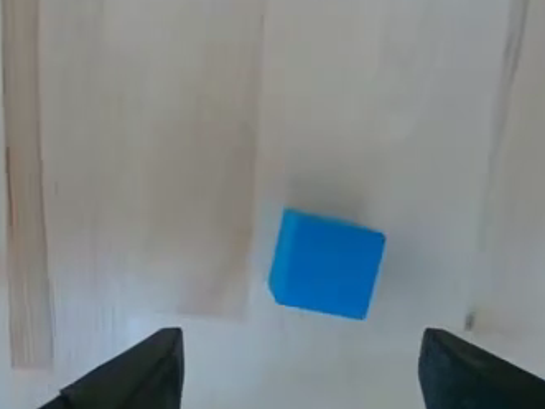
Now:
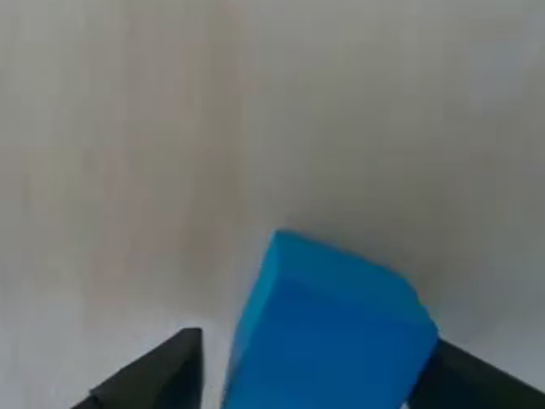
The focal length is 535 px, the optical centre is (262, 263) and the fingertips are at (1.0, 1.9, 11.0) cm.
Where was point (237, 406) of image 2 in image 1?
[276, 292]
